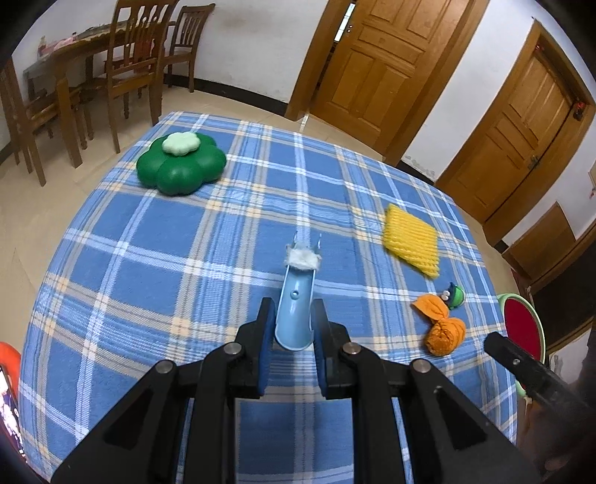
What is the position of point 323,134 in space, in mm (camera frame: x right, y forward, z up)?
(219, 1654, 881)

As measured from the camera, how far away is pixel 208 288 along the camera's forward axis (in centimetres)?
15.6

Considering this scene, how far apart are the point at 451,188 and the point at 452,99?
0.903m

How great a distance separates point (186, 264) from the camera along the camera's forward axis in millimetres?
161

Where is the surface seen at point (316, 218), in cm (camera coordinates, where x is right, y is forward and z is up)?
(2.1, 23.0, 2.8)

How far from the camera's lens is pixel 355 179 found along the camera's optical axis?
11.88 inches

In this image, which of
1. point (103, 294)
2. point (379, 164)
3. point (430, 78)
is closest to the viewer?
point (103, 294)

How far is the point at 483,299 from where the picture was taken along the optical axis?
0.242 metres

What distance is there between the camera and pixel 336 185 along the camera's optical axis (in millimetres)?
277

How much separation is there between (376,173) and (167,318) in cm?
33.6

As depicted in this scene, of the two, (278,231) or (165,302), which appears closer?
(165,302)

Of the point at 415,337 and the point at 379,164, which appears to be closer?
the point at 415,337

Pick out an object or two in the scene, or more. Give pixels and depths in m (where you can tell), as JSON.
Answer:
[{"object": "white fluffy wad", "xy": [301, 257], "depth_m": 0.133}, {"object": "blue plaid-covered worktop", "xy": [148, 260], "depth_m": 0.151}, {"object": "knotted orange mesh bag", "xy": [441, 328]}, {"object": "yellow foam mesh sleeve", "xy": [411, 239]}]

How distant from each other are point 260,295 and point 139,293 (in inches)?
3.63

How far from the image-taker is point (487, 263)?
4.655 ft

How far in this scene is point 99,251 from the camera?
138mm

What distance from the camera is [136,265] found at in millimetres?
145

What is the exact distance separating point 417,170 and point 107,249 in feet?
6.269
